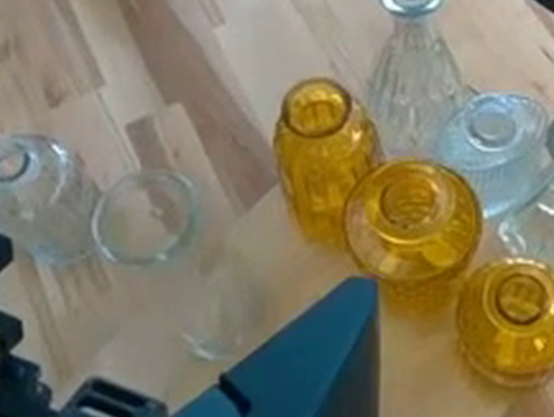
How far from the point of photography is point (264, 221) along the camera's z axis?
1.734 ft

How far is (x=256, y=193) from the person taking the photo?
0.585 metres

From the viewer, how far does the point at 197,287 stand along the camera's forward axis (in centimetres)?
51.9

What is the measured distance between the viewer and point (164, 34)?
0.653 meters

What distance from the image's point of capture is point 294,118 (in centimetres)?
42.8

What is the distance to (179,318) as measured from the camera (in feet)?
1.683

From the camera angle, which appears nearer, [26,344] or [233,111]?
[26,344]

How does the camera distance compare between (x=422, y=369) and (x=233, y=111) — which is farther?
(x=233, y=111)

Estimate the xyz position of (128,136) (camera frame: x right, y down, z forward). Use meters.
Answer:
(-0.103, -0.052, 0.621)

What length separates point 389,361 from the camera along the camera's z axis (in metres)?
0.478

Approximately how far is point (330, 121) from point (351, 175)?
3.5 centimetres

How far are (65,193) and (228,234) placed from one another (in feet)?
0.331

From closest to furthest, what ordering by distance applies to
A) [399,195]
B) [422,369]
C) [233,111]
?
1. [399,195]
2. [422,369]
3. [233,111]

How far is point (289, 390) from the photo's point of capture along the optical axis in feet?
0.241

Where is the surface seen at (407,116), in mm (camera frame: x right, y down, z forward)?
(76, -53, 472)

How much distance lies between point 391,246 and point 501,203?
0.075m

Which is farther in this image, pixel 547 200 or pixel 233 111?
pixel 233 111

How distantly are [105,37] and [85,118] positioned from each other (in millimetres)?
72

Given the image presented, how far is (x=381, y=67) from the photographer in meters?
0.467

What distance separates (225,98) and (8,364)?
0.318 metres

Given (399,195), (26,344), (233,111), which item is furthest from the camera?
(233,111)

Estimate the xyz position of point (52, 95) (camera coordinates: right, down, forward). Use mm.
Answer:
(-162, -84, 646)

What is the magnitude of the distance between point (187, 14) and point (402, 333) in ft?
1.038
